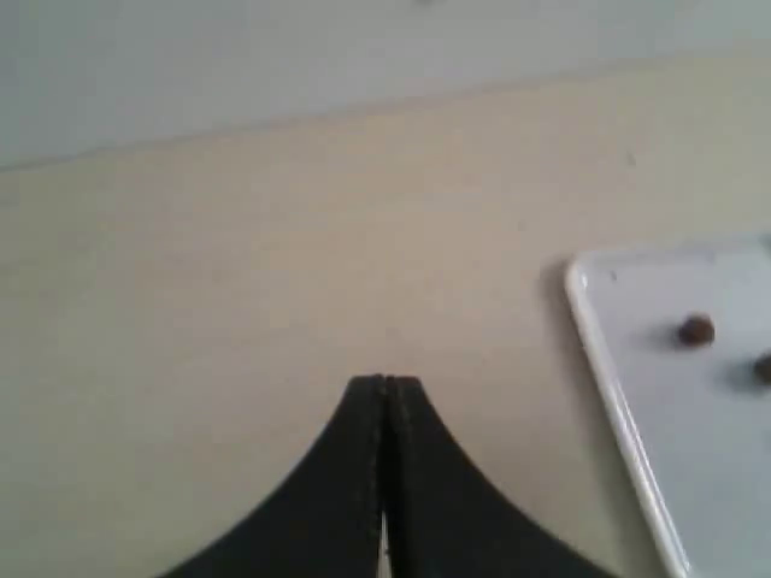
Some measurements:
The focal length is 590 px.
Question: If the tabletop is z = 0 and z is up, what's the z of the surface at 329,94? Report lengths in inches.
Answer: 0.8

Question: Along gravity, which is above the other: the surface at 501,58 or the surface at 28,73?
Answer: surface at 28,73

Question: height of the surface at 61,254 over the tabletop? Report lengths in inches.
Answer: 0.0

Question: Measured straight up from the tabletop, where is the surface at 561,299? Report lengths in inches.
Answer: 0.0

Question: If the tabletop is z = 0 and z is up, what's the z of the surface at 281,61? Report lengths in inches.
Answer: 2.8

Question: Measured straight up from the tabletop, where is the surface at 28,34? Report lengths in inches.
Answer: 5.3

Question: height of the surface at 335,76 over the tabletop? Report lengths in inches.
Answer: 1.7

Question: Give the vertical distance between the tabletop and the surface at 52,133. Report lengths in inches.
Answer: 1.2

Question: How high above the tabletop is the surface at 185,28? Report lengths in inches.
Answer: 4.7

